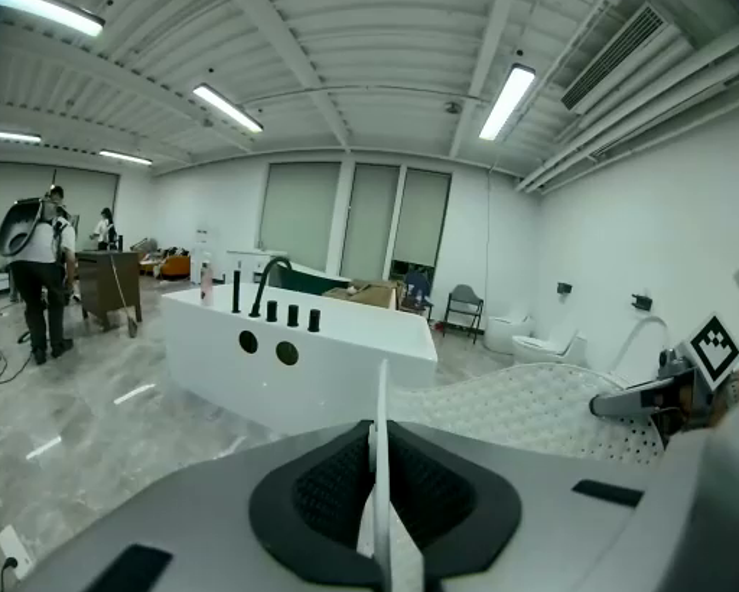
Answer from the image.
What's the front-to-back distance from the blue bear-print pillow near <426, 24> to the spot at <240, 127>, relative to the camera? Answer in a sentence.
I'd need a view that shows the blue bear-print pillow, and this one doesn't.
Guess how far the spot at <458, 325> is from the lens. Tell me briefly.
About 3.47 m from the camera.
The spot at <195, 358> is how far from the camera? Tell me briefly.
Somewhere near 0.98 m.
